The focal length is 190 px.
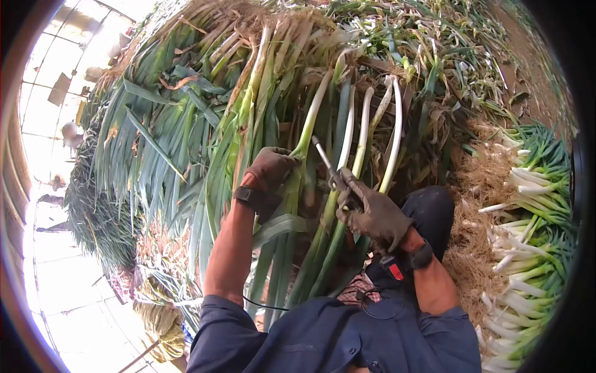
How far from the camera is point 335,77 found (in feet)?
1.68

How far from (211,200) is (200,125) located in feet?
0.74

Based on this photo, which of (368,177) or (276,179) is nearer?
(276,179)

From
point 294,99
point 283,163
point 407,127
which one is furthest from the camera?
point 407,127

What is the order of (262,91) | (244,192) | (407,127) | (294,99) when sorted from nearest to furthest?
(244,192), (262,91), (294,99), (407,127)

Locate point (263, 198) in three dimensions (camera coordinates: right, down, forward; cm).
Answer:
(-6.3, 3.4, 38.4)

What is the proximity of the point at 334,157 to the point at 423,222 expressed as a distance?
0.29 metres

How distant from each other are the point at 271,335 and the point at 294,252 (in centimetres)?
19.4

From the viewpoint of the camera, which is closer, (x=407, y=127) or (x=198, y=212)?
(x=198, y=212)

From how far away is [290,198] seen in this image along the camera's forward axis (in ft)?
1.38

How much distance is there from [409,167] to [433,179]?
0.459 feet

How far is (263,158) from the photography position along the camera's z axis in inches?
15.05

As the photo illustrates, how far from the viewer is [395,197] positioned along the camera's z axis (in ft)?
2.47

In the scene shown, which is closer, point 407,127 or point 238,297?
point 238,297

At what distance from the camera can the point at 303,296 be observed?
1.174 ft

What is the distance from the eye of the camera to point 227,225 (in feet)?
1.09

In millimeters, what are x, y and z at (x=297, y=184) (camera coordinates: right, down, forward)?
(7, 6, 434)

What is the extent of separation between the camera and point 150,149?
18.61 inches

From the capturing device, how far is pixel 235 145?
0.47 m

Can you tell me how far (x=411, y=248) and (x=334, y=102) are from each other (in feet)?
1.54

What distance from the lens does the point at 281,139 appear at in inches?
21.39

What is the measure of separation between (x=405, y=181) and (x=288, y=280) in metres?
0.66

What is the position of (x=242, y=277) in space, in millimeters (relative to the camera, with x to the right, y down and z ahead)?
(-92, 171, 302)
